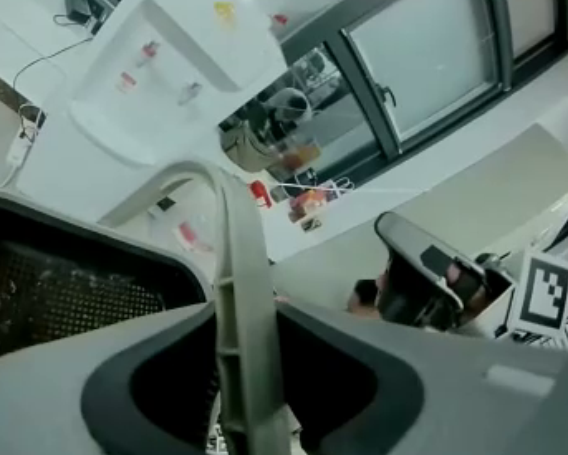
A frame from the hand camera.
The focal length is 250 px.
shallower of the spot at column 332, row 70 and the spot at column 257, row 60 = the spot at column 257, row 60
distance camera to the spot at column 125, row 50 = 12.9 inches
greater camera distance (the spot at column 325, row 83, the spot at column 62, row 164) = the spot at column 325, row 83
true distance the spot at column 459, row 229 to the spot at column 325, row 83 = 39.4 inches
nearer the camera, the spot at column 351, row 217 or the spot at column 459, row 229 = the spot at column 459, row 229
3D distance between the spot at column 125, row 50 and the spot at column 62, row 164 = 14.6 inches
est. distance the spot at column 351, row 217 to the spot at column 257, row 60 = 48.1 inches
